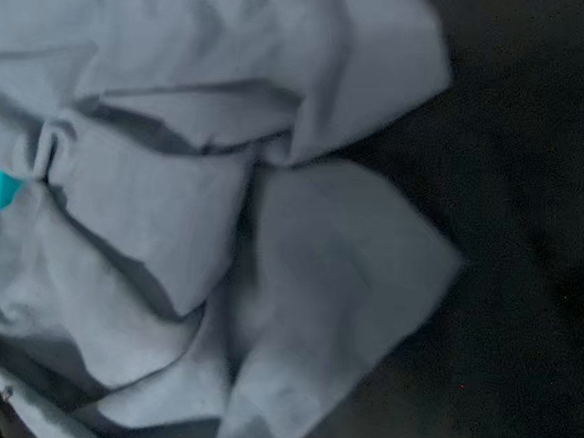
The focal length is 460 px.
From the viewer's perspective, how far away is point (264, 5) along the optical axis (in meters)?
0.190

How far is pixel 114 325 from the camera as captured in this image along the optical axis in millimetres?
166

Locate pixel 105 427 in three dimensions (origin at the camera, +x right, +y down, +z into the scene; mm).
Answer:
(-74, 76, 172)

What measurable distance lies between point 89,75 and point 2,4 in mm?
52

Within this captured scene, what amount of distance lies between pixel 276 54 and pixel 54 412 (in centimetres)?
15.9

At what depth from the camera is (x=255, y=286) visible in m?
0.159

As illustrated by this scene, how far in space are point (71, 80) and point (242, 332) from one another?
0.153 m

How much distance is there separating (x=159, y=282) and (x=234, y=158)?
52mm

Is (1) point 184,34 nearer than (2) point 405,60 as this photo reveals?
No

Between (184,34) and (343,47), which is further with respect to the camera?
(184,34)

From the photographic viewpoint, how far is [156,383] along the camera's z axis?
160 mm

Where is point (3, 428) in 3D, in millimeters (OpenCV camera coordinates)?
(-132, 90, 194)

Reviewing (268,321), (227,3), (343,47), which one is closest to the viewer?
(268,321)

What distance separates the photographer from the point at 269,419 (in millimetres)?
147

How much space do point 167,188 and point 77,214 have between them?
0.054m

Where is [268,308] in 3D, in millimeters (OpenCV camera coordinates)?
(-9, 28, 153)

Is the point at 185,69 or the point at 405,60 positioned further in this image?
the point at 185,69

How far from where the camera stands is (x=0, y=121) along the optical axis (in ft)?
0.714

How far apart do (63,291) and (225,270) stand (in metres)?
0.077

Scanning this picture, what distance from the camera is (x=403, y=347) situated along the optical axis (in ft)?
0.502

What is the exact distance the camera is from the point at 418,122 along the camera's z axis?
0.546ft

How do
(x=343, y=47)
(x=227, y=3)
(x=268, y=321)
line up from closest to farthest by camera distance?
(x=268, y=321) → (x=343, y=47) → (x=227, y=3)

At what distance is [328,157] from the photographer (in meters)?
0.172
